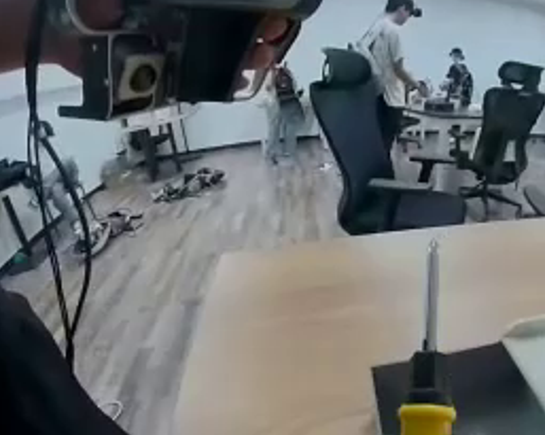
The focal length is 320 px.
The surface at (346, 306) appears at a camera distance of 1.3 feet.
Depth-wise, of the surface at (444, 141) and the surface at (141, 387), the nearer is the surface at (141, 387).
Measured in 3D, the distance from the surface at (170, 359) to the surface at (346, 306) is 4.5 feet.
